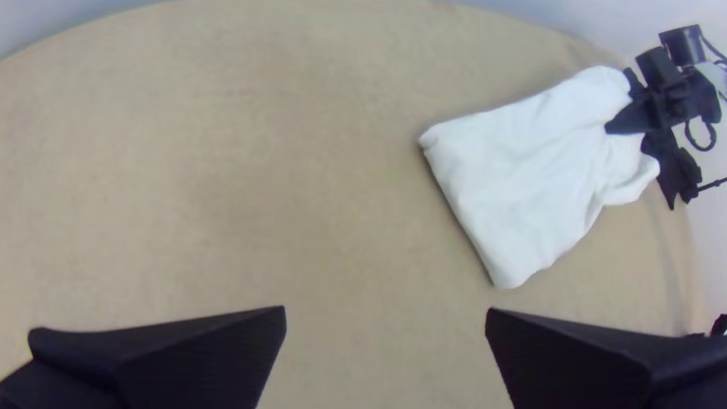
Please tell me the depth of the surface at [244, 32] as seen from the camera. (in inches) Somewhere near 11.5 inches.
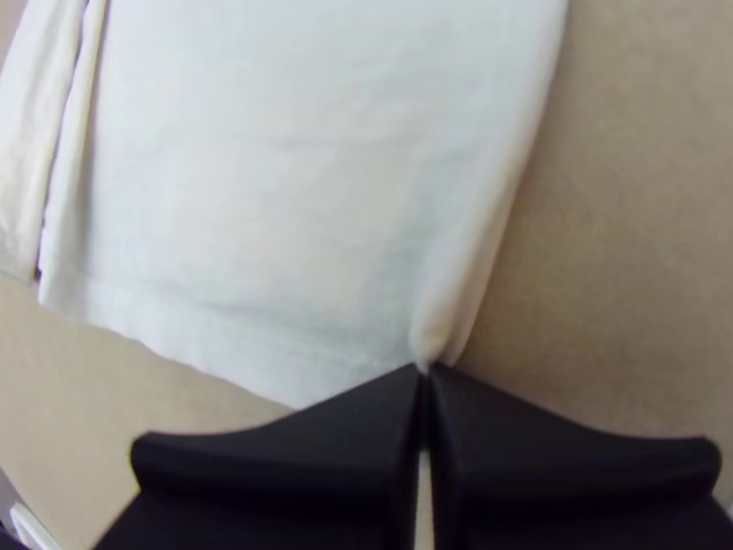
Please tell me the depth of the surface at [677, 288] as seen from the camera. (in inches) Somewhere near 3.6 inches.
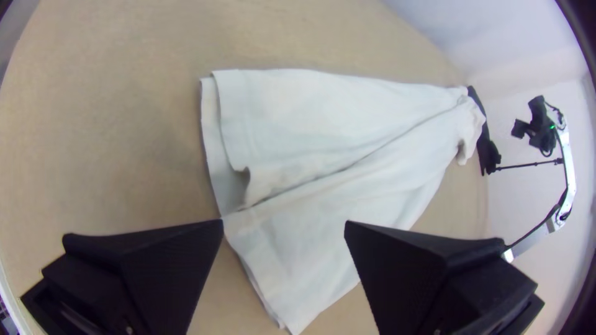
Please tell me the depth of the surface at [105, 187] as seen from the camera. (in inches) Somewhere near 4.2 inches.
